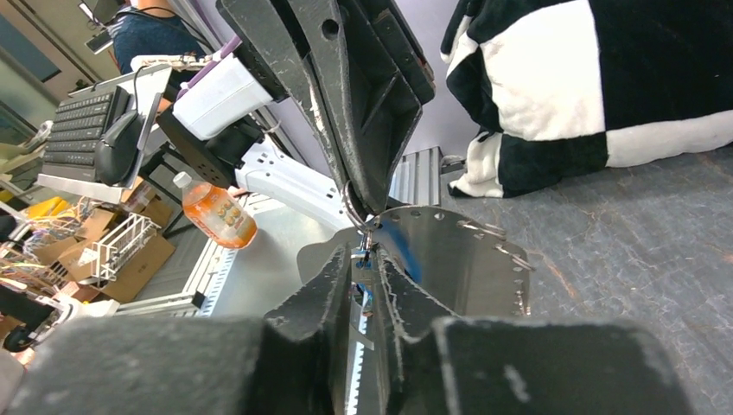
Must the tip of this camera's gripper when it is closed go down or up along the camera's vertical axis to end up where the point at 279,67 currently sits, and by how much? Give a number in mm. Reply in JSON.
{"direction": "up", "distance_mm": 81}

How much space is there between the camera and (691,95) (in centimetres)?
41.1

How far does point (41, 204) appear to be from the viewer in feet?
9.62

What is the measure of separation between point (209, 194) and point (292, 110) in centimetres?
24.0

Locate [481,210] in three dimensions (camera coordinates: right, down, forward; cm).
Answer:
(19.2, 0.3, 61.7)

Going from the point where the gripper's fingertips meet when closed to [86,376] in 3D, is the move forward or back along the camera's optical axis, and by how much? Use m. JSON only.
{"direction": "back", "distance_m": 0.119}

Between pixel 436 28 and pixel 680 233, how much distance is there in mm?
451

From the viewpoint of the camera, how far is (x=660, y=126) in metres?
0.44

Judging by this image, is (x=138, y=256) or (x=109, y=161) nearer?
(x=109, y=161)

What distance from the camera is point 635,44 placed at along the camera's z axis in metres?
0.41

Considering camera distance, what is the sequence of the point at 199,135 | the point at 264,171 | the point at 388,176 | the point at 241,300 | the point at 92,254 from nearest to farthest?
the point at 388,176 → the point at 199,135 → the point at 264,171 → the point at 241,300 → the point at 92,254

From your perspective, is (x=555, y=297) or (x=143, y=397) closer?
(x=143, y=397)

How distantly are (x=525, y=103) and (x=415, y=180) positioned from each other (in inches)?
11.30

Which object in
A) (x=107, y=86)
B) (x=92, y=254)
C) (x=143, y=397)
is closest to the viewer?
(x=143, y=397)

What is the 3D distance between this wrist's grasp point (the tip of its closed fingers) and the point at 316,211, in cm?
34.9

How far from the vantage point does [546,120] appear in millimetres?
482

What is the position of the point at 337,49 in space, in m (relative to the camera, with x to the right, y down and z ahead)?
(-0.011, -0.067, 0.156)

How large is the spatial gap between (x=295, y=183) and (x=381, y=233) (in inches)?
13.84

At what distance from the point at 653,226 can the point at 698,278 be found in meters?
0.08

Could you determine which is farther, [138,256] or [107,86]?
[138,256]

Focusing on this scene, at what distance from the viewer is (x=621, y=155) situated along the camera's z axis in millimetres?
478

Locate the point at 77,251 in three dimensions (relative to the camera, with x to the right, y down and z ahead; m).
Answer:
(-1.821, 0.268, 2.346)

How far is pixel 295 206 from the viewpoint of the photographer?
512 millimetres

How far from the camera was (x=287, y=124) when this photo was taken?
2.614 ft

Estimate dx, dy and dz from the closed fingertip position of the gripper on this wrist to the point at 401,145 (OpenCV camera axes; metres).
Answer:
(0.019, -0.047, 0.031)

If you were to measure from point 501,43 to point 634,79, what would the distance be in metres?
0.16

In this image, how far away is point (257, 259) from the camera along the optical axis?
0.79m
